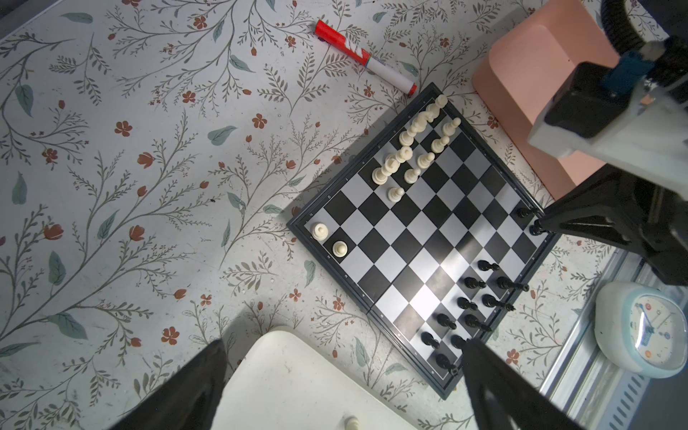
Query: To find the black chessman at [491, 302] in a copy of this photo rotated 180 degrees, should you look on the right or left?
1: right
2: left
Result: 2
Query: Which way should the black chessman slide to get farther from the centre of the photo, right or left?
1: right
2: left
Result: 1
